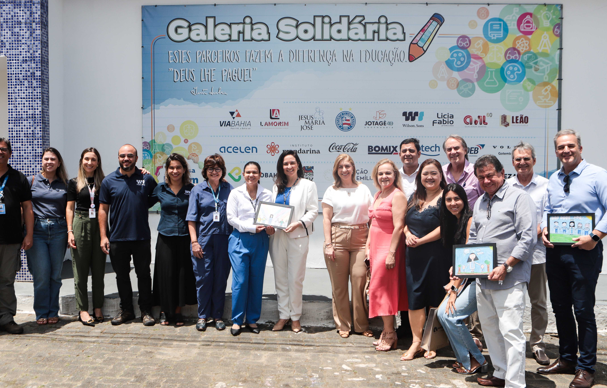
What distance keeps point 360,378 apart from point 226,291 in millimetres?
2267

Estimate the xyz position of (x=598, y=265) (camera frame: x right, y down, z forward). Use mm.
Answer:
(2317, 566, 3620)

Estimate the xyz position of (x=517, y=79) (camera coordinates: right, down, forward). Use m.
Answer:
(3.12, -1.67, 6.69)

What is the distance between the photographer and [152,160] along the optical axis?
691 centimetres

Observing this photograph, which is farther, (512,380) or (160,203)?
(160,203)

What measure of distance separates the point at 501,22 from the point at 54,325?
701 cm

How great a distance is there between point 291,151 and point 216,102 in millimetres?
2442

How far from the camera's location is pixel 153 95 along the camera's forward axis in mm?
6831

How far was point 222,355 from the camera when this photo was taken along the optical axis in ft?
13.6

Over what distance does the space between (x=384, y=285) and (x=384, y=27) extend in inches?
160

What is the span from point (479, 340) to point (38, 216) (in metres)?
4.59

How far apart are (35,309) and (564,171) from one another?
5.33m

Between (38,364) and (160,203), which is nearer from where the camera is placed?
(38,364)

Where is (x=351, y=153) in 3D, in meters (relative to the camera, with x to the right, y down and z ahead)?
(0.71, -0.60, 6.82)

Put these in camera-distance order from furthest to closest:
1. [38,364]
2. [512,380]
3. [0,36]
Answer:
[0,36] > [38,364] > [512,380]

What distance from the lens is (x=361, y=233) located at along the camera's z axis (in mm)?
4662

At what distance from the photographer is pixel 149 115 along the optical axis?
6851mm

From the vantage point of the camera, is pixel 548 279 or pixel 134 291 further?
pixel 134 291

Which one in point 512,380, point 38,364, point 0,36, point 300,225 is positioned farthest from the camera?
point 0,36

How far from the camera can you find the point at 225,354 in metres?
4.18

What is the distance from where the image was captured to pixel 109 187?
15.7 ft

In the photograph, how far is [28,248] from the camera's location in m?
4.74

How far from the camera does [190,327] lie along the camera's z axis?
16.0ft
